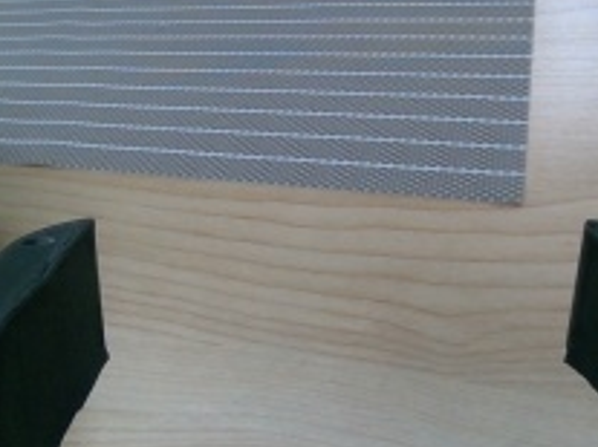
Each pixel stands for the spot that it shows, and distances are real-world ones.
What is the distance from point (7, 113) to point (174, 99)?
8.0 centimetres

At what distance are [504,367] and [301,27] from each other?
0.590ft

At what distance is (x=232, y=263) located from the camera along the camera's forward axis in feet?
0.65

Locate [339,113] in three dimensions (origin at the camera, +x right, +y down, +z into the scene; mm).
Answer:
(15, -41, 237)

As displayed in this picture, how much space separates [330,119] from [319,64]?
0.04 meters

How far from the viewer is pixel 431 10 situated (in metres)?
0.27

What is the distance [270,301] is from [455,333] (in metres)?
0.05

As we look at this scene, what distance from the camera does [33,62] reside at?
30.3 cm

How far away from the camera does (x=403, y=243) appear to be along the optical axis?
19.2 centimetres

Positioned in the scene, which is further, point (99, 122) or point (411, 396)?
point (99, 122)

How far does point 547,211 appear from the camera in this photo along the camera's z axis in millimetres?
190

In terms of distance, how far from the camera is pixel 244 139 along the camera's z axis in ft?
0.78

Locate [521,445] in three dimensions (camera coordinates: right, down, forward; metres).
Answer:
(0.052, 0.052, 0.147)

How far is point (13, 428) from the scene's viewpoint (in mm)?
68

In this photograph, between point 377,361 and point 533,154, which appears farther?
point 533,154

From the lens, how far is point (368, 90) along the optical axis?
0.794 feet

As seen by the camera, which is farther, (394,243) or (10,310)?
(394,243)

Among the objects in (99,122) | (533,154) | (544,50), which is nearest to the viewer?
(533,154)

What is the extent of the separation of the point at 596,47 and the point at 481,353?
0.450ft

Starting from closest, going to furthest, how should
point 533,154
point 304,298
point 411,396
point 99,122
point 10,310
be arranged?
point 10,310 < point 411,396 < point 304,298 < point 533,154 < point 99,122

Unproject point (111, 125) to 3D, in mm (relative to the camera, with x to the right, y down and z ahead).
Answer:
(-78, -41, 258)

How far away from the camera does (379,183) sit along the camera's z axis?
0.21m

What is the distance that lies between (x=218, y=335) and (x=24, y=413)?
0.366ft
